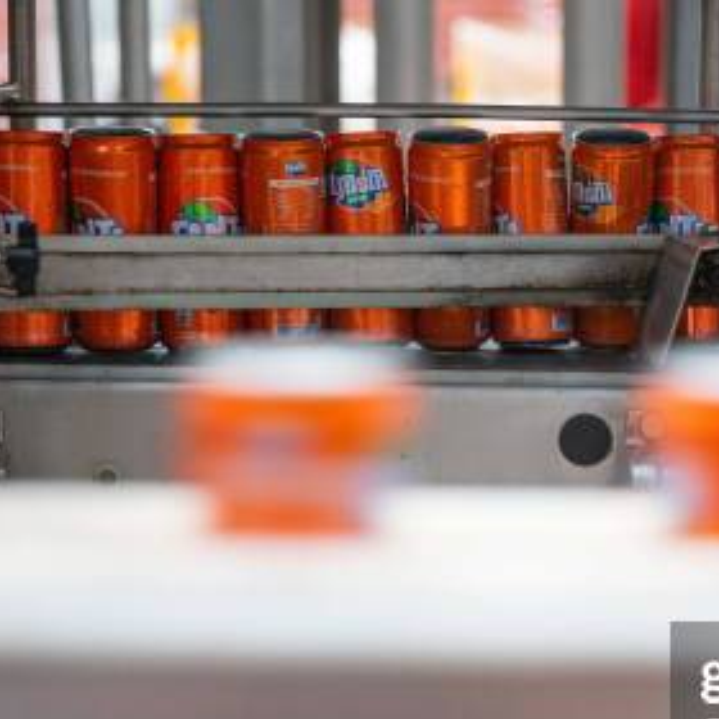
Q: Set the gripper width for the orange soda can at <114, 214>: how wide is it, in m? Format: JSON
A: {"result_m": 0.05}
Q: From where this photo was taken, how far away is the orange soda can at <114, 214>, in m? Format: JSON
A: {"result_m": 1.92}
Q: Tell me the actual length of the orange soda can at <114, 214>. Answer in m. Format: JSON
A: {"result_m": 0.14}
